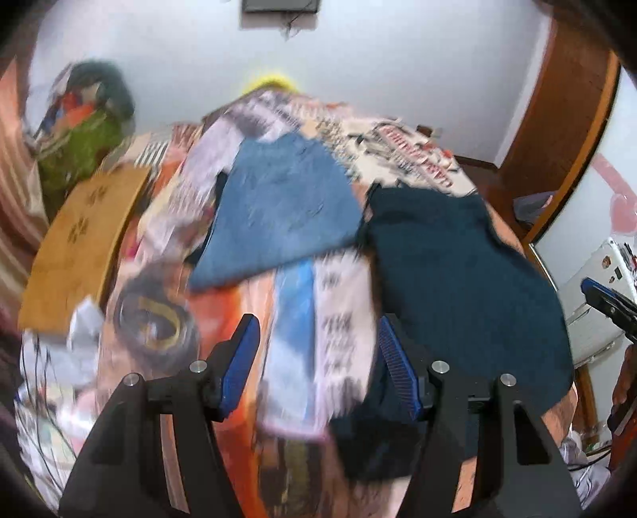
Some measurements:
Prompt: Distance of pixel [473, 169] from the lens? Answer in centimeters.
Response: 182.2 centimeters

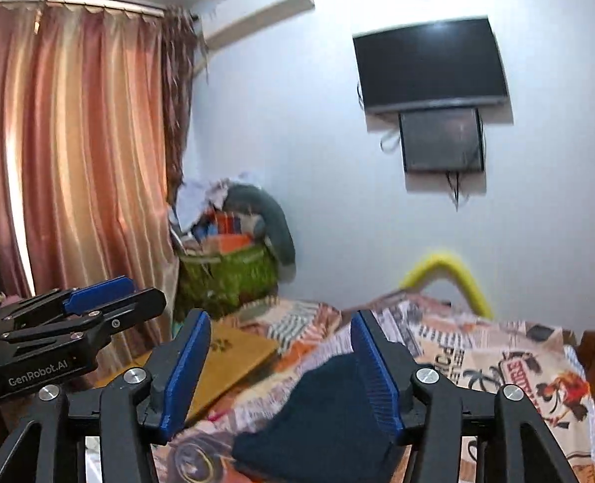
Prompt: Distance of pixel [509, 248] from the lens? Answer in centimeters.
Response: 125.2 centimeters

